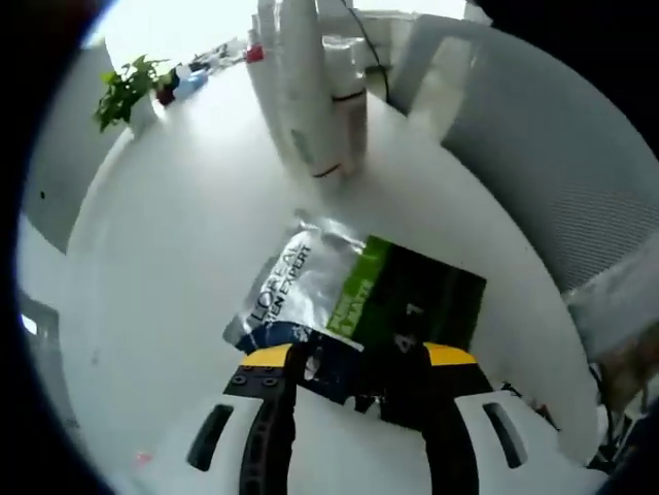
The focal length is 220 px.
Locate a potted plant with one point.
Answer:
(124, 88)

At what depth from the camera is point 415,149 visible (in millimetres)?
201

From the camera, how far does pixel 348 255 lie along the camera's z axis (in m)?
0.157

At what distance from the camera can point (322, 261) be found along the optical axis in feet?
0.514

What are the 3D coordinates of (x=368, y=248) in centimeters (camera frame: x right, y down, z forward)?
(1.3, -0.5, 15.7)

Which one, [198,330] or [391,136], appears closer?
[198,330]

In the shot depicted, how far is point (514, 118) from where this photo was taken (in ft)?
0.430

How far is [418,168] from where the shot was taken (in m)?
0.189

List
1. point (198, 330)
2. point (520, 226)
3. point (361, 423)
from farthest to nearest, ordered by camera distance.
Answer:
point (520, 226) > point (198, 330) > point (361, 423)

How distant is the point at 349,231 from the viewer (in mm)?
165

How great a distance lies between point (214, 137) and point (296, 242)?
0.256 m

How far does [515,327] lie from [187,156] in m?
0.449

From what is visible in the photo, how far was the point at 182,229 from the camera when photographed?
18.4cm

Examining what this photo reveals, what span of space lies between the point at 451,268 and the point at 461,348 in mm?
57

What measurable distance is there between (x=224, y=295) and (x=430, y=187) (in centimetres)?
19.6

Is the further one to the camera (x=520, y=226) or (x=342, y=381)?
(x=520, y=226)

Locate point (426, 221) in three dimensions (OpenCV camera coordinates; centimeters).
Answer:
(6.1, -2.6, 16.4)

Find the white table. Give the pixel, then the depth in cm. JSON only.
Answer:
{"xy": [175, 258], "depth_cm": 17.0}

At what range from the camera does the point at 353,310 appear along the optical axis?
0.457 ft
